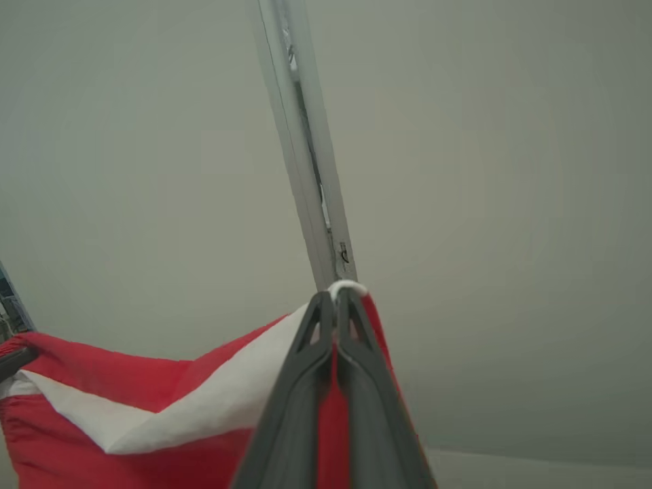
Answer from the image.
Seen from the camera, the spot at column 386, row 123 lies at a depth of 17.9 inches.
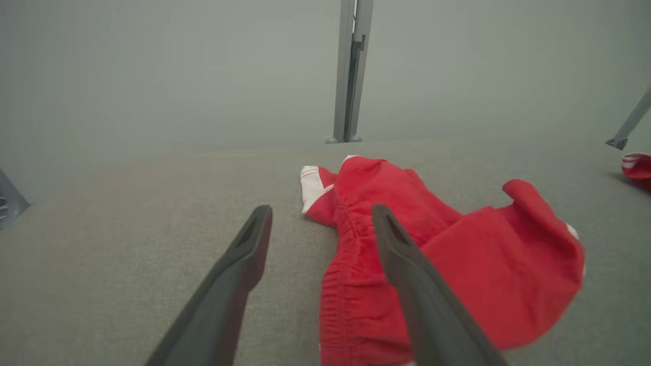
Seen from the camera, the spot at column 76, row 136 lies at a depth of 24.5 inches.
